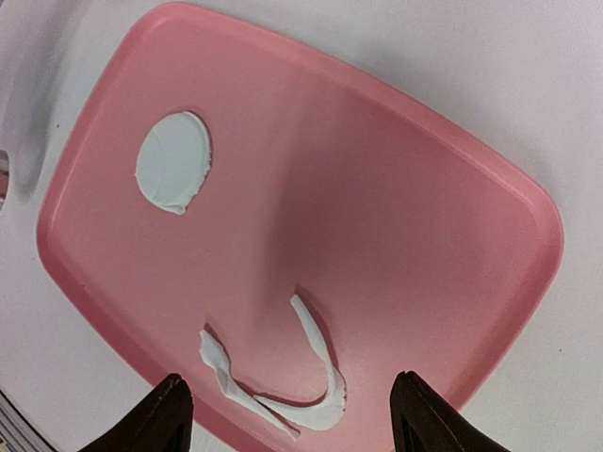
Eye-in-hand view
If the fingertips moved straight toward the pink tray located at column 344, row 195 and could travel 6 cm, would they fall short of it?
yes
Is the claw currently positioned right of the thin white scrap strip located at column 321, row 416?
no
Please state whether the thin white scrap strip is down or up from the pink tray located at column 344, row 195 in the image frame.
down
